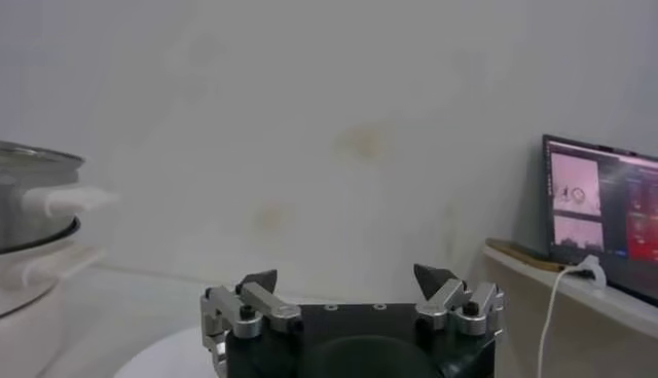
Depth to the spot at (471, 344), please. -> Somewhere near 134 millimetres.
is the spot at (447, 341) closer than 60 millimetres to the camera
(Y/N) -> N
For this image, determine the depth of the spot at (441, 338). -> Looks like 137 millimetres.
